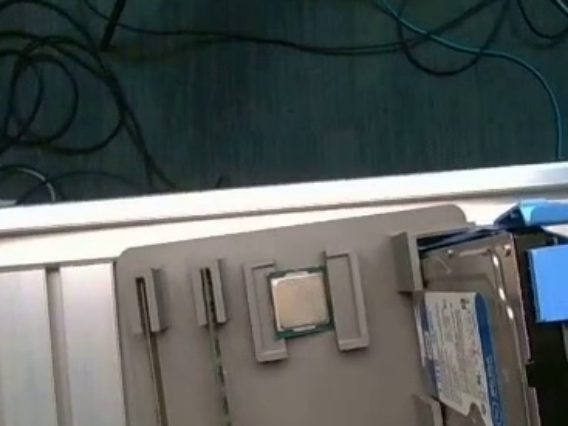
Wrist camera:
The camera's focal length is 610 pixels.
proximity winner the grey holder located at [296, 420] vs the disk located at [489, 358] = The disk
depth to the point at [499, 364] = 9.3 in
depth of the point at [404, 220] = 14.4 in
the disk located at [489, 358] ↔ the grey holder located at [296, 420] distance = 5.6 in
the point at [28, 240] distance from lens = 14.4 in
